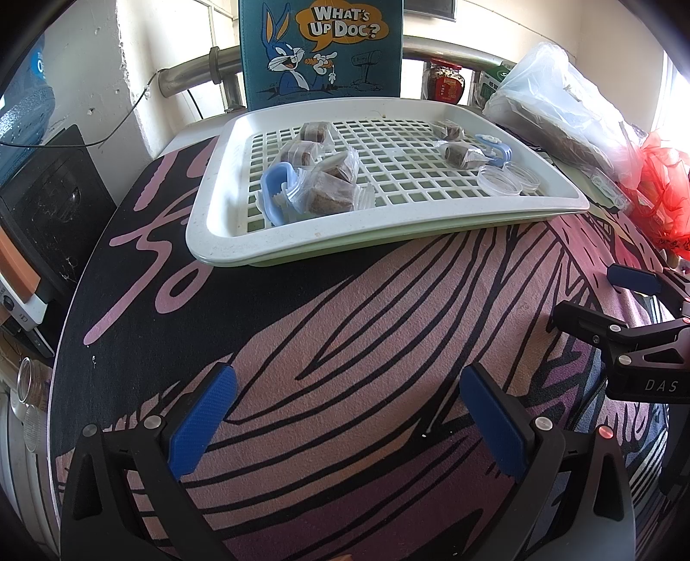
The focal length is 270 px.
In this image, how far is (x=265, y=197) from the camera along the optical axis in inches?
5.63

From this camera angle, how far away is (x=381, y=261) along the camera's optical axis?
0.15 metres

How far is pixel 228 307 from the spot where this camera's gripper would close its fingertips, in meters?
0.07

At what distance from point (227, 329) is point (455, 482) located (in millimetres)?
130

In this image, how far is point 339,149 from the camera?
0.22 metres

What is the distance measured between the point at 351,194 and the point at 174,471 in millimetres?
148

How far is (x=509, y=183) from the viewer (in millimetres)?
190

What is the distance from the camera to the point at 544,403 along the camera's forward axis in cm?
9.9

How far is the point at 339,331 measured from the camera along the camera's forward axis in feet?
0.42

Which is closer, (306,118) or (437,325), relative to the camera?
(437,325)

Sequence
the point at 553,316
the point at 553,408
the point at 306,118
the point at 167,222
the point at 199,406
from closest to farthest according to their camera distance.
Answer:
1. the point at 199,406
2. the point at 553,408
3. the point at 553,316
4. the point at 167,222
5. the point at 306,118

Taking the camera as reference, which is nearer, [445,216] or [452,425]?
[452,425]

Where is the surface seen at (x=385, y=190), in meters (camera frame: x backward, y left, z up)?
(-0.180, -0.028, 0.071)

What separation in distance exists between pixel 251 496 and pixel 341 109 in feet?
1.18

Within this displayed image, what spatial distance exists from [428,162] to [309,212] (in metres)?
0.14

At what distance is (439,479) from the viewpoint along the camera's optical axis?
8.4cm

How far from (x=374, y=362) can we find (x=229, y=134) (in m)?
0.24

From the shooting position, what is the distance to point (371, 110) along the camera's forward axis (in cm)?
27.8

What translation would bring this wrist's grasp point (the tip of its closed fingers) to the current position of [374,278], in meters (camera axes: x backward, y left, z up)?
(-0.015, -0.016, 0.041)

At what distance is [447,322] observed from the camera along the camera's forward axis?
0.13 meters

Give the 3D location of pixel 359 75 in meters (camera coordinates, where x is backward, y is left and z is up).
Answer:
(-0.329, -0.022, 0.349)

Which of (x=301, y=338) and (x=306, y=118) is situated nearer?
(x=301, y=338)

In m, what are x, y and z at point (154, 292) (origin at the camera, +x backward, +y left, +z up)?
(-0.139, 0.124, -0.002)

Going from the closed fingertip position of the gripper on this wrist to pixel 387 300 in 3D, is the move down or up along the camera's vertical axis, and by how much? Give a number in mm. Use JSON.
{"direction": "up", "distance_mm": 29}

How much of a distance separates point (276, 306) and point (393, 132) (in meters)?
0.24

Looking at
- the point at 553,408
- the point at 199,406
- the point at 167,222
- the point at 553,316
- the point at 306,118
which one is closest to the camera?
the point at 199,406

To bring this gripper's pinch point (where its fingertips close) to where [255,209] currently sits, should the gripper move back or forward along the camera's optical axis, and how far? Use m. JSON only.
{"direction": "forward", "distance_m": 0.036}
